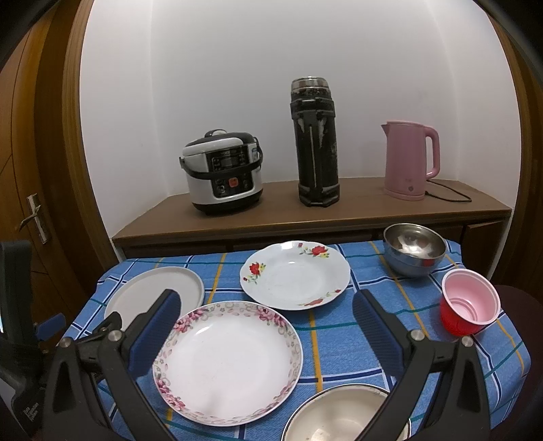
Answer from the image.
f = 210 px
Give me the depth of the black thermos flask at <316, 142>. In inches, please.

16.9 in.

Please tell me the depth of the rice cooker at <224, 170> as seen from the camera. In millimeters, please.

475 mm.

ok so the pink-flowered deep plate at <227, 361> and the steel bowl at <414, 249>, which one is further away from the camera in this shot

The steel bowl.

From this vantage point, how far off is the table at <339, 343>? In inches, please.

8.7 in.

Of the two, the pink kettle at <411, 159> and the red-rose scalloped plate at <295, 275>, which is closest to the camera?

The red-rose scalloped plate.

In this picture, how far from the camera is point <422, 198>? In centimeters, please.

48.8 cm.

